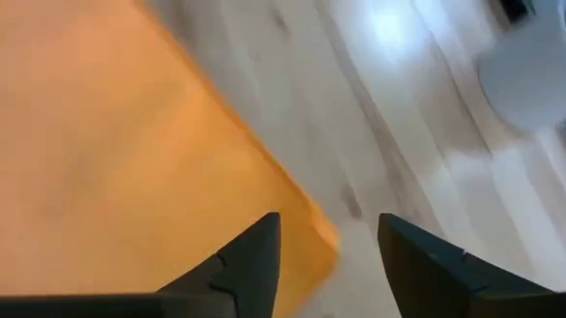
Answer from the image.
### fingertips to the white pot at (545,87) under 110 mm? Yes or no?
no

